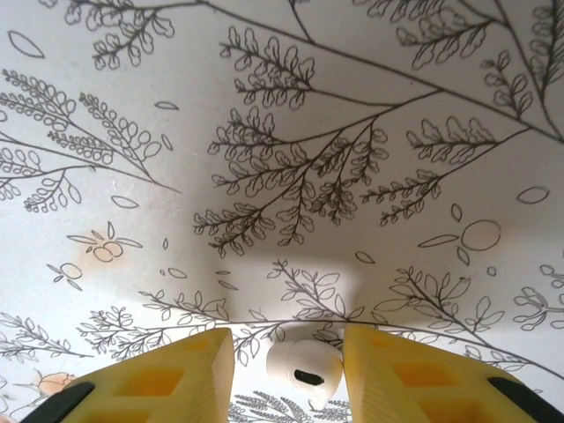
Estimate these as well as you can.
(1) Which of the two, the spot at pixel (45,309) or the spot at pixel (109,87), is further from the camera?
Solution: The spot at pixel (45,309) sits farther back.
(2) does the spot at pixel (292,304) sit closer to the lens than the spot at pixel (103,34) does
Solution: no
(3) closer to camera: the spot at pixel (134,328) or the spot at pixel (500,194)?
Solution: The spot at pixel (500,194) sits closer.
